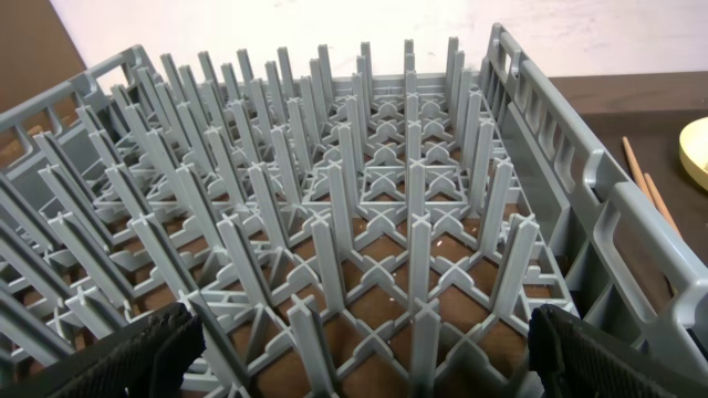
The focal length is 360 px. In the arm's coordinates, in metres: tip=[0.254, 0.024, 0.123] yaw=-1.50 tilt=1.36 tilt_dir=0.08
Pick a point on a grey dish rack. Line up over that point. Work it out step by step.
Grey dish rack: pixel (311, 171)
Spot straight below the gripper: below the image
Offset right in the image ≈ -0.053 m
Offset up in the image ≈ 0.246 m
Image right, in the arm's axes = (cos(yaw), sin(yaw)) = (cos(-1.50), sin(-1.50)) = (0.071, -0.997)
Image up, in the arm's axes = (-sin(yaw), cos(yaw)) = (0.997, 0.071)
Move = offset right · image right + offset up · image up = -0.053 · (0.071, -0.997) + 0.246 · (0.997, 0.071) = (0.241, 0.070) m
New position = tip + move = (0.254, 0.024) + (0.241, 0.070) = (0.495, 0.094) m
Distance to move = √(0.241² + 0.070²) = 0.251 m
Already lined up (within 0.02 m)? 0.251 ≥ 0.02, so no
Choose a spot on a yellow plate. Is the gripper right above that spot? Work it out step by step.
Yellow plate: pixel (691, 164)
Spot straight below the gripper: below the image
Offset right in the image ≈ 0.299 m
Offset up in the image ≈ 0.221 m
Image right, in the arm's axes = (cos(yaw), sin(yaw)) = (cos(-1.50), sin(-1.50)) = (0.071, -0.997)
Image up, in the arm's axes = (-sin(yaw), cos(yaw)) = (0.997, 0.071)
Move = offset right · image right + offset up · image up = 0.299 · (0.071, -0.997) + 0.221 · (0.997, 0.071) = (0.242, -0.282) m
New position = tip + move = (0.254, 0.024) + (0.242, -0.282) = (0.496, -0.258) m
Distance to move = √(0.242² + (-0.282)²) = 0.372 m
Lined up (within 0.02 m)? 0.372 ≥ 0.02, so no
